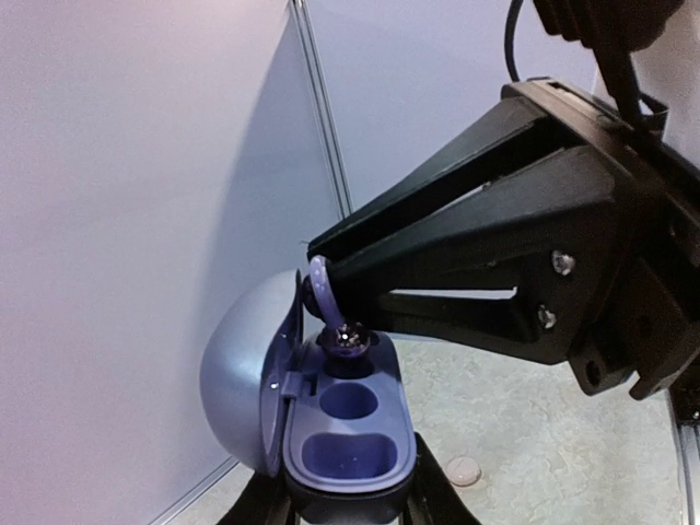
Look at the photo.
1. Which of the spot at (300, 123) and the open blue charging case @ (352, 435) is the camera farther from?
the spot at (300, 123)
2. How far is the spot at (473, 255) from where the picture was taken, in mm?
76 millimeters
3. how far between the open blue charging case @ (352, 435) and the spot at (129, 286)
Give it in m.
0.544 meters
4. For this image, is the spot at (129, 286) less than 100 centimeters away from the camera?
yes
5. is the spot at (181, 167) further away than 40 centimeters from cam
yes
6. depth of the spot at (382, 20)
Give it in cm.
74.9 centimeters
